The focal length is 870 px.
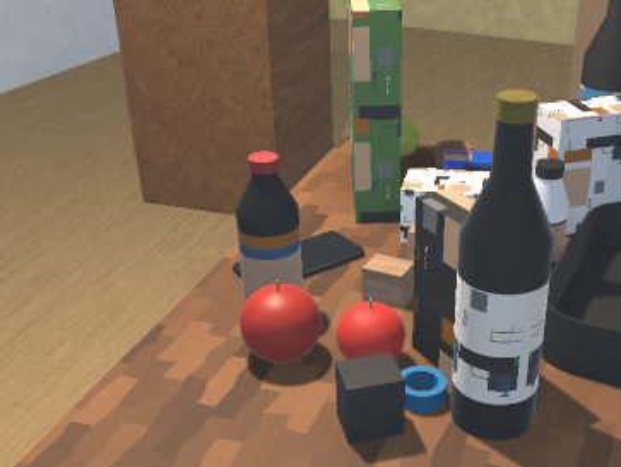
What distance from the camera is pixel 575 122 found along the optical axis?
1.036 m

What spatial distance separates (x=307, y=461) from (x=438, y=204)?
0.260 metres

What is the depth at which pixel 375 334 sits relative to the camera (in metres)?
0.829

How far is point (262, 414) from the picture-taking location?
2.647ft

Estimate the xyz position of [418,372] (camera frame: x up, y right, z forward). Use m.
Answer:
(-0.132, 0.103, 0.827)

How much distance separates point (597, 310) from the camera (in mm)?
938

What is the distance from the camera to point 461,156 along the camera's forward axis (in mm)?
1231

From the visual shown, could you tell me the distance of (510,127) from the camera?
65.6 centimetres

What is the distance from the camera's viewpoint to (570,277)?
0.995 meters

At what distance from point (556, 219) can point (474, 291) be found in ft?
0.901

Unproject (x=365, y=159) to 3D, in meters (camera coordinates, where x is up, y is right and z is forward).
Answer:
(0.093, 0.070, 1.117)

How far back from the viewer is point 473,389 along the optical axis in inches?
29.34

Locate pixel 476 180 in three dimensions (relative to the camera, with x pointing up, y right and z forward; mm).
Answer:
(66, 206, 1086)

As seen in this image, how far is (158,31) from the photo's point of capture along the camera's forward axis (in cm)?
244.8
